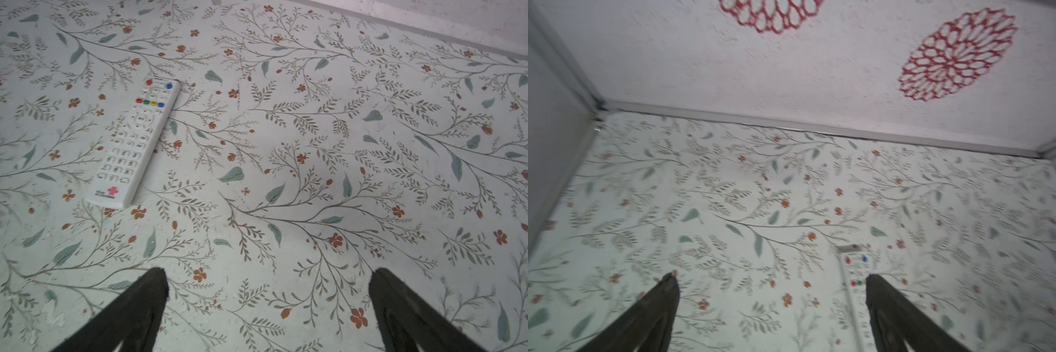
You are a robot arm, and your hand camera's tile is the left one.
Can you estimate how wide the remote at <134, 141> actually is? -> Roughly 5.1cm.
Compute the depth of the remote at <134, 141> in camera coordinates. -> Looks like 28.0cm.
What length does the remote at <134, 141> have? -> It comes to about 18.2cm.
